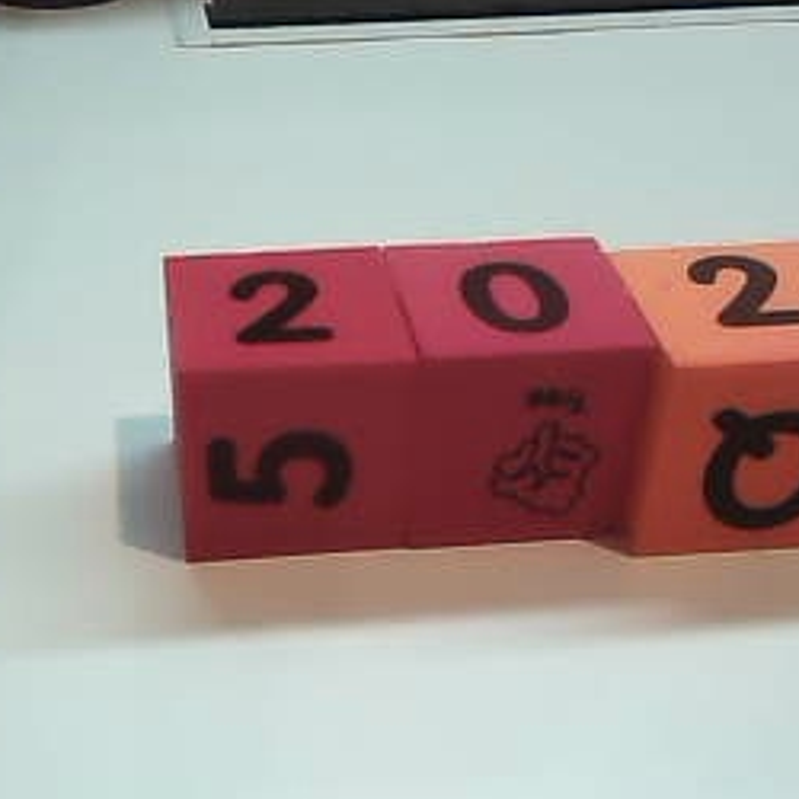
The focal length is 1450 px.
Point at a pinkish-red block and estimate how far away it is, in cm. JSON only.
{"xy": [295, 359], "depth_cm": 29.7}
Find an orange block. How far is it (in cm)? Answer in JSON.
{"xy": [768, 417], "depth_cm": 30.7}
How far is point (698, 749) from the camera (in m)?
0.28
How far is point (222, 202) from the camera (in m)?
0.47
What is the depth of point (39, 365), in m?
0.39
